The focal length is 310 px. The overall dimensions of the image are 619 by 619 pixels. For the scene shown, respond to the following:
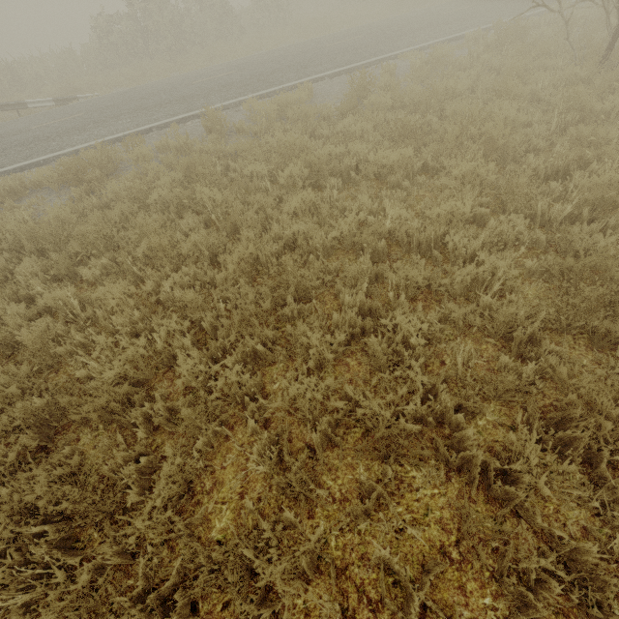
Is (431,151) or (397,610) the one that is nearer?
(397,610)

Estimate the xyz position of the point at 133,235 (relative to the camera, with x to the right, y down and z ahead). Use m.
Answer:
(-2.83, -1.19, 4.98)

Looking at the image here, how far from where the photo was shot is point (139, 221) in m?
4.73

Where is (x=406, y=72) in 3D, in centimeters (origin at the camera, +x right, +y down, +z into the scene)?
(304, -743, 969)

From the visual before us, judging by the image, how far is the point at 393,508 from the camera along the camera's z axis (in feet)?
7.20

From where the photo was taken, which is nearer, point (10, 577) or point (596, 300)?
point (10, 577)

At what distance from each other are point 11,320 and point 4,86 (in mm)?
21440

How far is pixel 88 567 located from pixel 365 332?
9.90 ft

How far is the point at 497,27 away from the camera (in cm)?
1000

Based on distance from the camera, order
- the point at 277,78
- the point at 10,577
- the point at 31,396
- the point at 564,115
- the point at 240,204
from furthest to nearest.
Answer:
the point at 277,78 > the point at 564,115 > the point at 240,204 > the point at 31,396 > the point at 10,577

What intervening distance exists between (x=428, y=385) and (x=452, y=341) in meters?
0.72

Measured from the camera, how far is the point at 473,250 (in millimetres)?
3715

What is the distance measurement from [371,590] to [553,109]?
331 inches

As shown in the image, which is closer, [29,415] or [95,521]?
[95,521]

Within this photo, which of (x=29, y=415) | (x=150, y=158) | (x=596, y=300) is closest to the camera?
(x=596, y=300)

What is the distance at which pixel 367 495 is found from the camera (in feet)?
7.84

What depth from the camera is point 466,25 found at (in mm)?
12000

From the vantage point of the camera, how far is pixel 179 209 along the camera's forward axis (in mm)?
5566

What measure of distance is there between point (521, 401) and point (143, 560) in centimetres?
331

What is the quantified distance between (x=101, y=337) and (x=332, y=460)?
2934 mm

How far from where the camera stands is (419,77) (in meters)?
8.48

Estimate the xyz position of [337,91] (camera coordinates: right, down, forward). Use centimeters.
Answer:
(84, -662, 940)

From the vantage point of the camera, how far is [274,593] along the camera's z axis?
7.13ft
